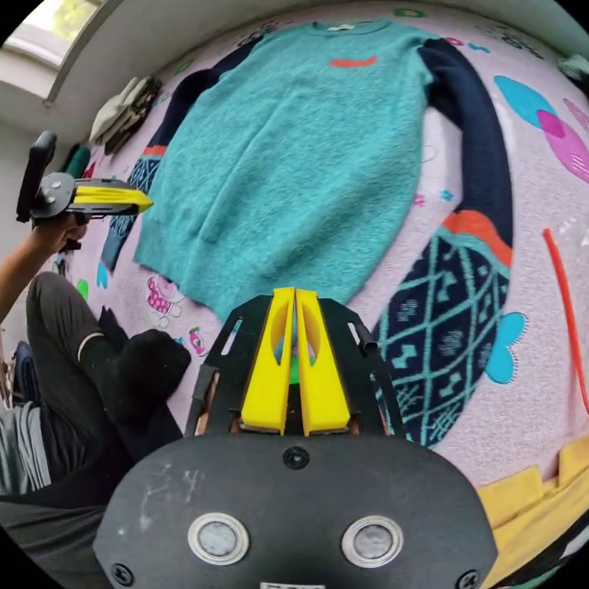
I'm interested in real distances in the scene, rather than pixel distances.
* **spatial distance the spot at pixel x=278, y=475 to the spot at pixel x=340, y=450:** 1.6 centimeters
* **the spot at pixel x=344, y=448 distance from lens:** 4.6 centimeters
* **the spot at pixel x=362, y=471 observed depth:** 4.1 centimeters
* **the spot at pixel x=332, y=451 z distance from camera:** 4.6 centimeters
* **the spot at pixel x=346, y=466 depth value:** 4.3 centimeters
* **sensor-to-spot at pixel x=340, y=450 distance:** 4.6 centimeters
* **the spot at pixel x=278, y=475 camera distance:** 4.1 centimeters
